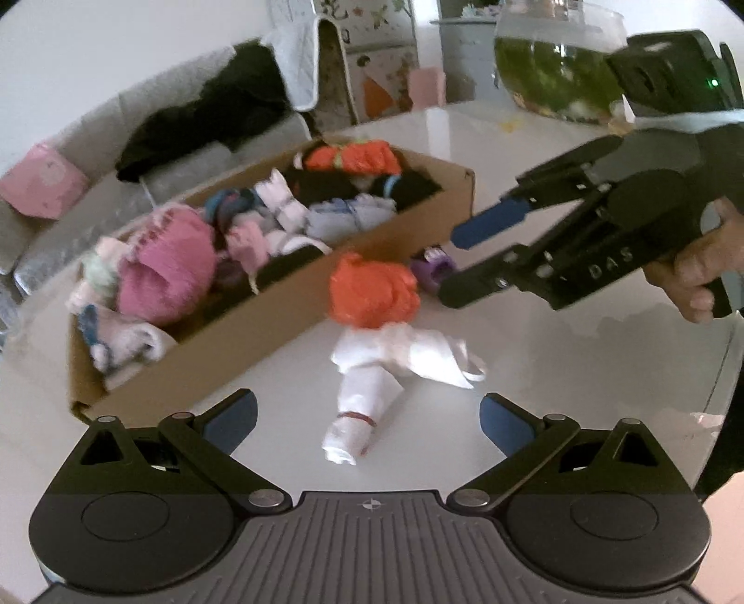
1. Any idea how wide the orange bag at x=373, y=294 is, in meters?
0.053 meters
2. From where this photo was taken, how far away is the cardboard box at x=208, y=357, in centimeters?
18.5 centimeters
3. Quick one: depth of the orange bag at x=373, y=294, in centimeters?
19.1 centimeters
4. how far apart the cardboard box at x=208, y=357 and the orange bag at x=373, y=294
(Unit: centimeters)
10.2 centimeters
